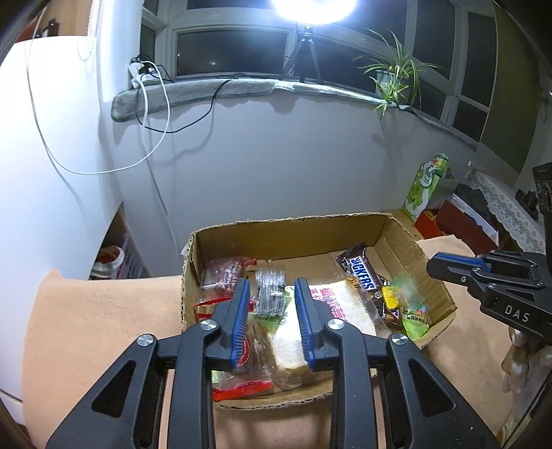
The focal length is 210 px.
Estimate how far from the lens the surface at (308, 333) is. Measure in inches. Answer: 3.0 in.
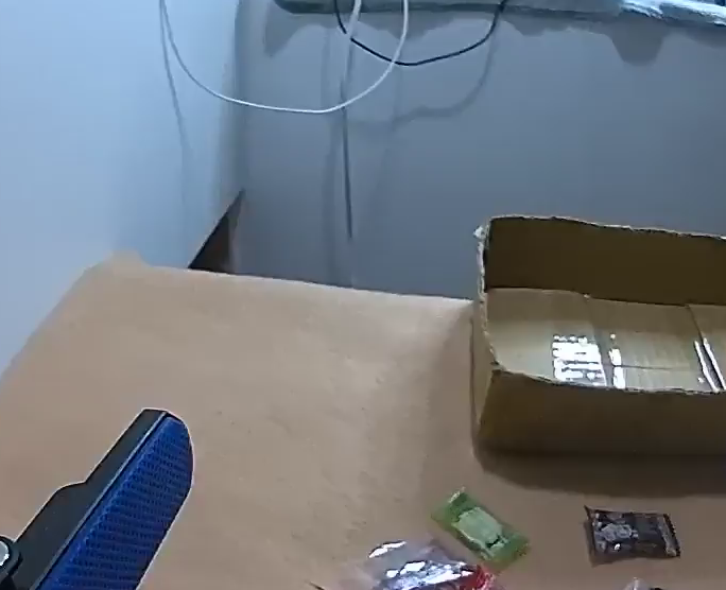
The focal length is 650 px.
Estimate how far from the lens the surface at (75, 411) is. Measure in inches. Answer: 14.2 in.
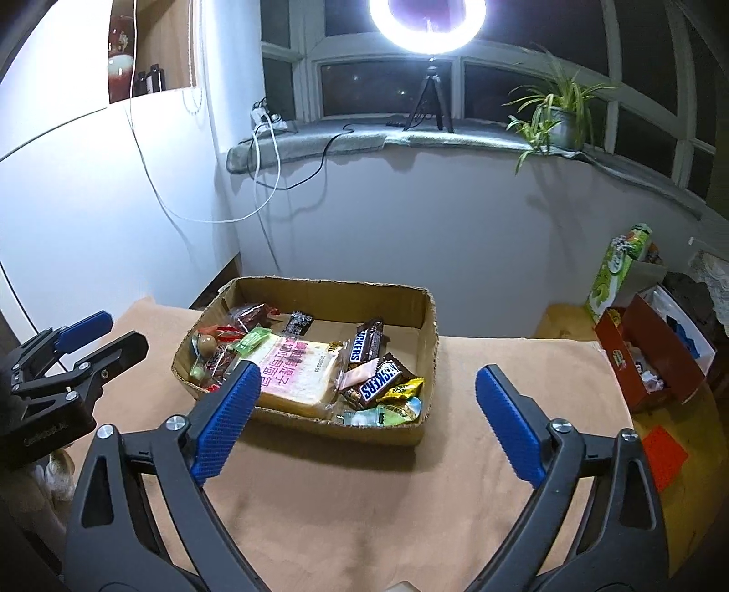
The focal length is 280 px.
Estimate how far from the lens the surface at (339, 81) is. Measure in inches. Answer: 43.2 in.
